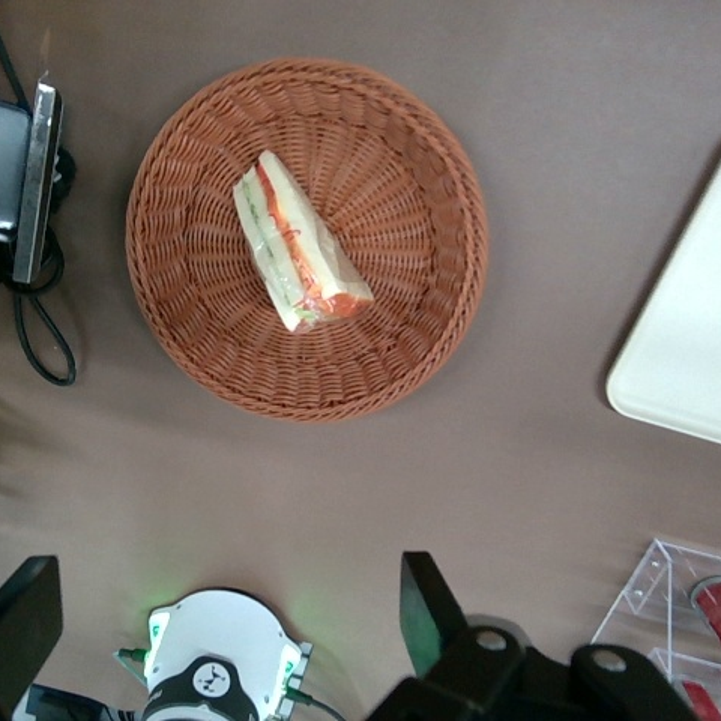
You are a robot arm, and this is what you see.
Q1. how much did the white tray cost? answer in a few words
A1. can't tell from the photo

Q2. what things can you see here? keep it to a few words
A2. sandwich, wicker basket, white tray, black cable, white robot part, clear plastic holder

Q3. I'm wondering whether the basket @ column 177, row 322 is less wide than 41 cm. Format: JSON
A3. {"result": true}

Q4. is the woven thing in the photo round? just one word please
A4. yes

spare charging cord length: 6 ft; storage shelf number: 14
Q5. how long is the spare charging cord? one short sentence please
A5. the spare charging cord is 6 ft long.

